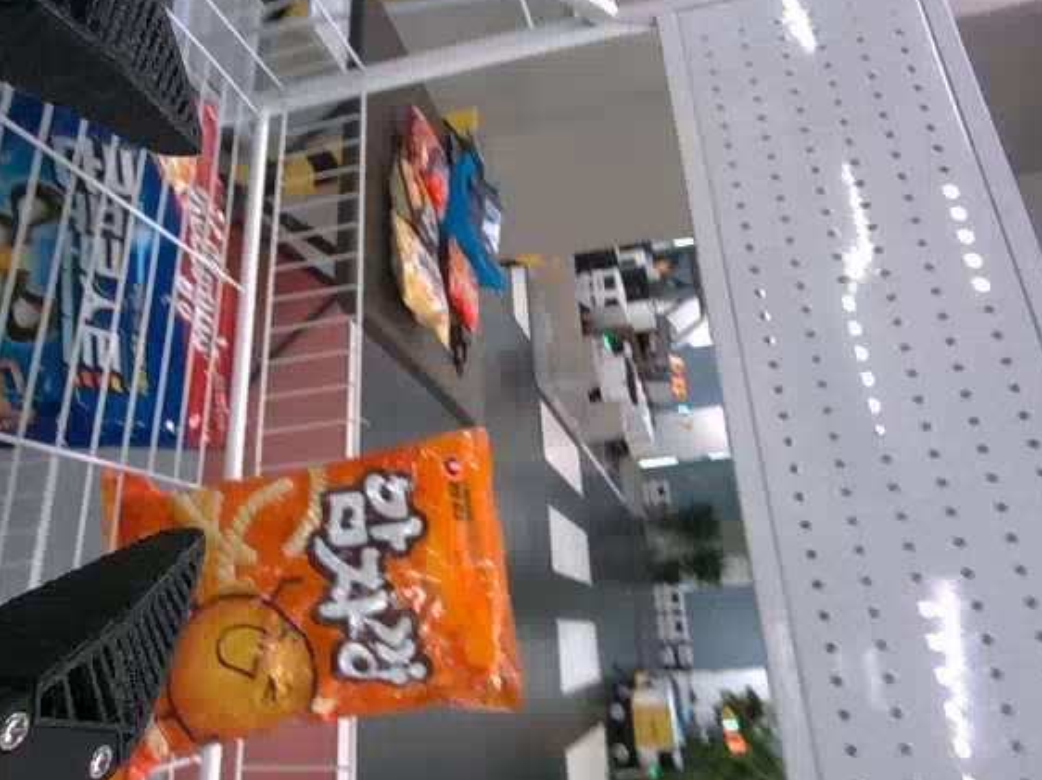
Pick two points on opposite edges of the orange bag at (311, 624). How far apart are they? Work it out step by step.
True size ~ 13.4 cm
Endpoints: (294, 473), (323, 718)
Size in the image = sqrt((323 - 294)**2 + (718 - 473)**2) = 247 px
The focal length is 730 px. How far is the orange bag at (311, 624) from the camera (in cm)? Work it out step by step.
Depth = focal length * true size / size in the image = 730 * 13.4 / 247 = 39.6 cm
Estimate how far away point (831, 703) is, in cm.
37.4
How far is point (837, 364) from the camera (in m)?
0.433
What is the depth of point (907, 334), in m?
0.428
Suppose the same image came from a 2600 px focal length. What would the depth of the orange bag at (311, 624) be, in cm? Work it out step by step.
Depth = focal length * true size / size in the image = 2600 * 13.4 / 247 = 141.1 cm
